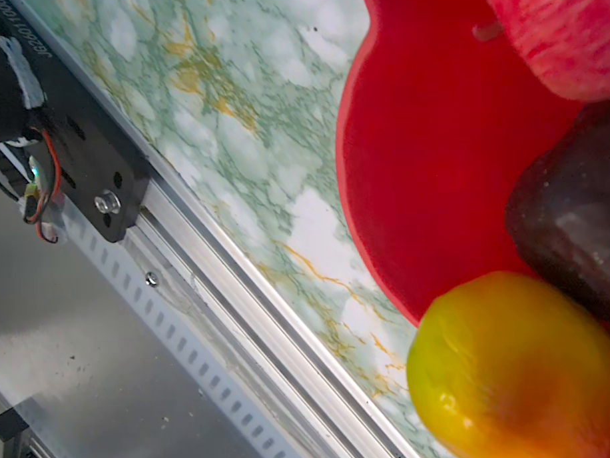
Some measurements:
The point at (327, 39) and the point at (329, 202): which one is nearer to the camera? the point at (327, 39)
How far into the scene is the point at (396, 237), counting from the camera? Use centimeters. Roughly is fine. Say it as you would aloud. thirteen centimetres
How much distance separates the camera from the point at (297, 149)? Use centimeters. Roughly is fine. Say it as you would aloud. twenty-one centimetres
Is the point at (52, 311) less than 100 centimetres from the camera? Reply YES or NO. YES
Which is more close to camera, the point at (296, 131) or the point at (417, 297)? the point at (417, 297)
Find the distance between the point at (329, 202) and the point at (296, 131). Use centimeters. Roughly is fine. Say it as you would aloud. three centimetres
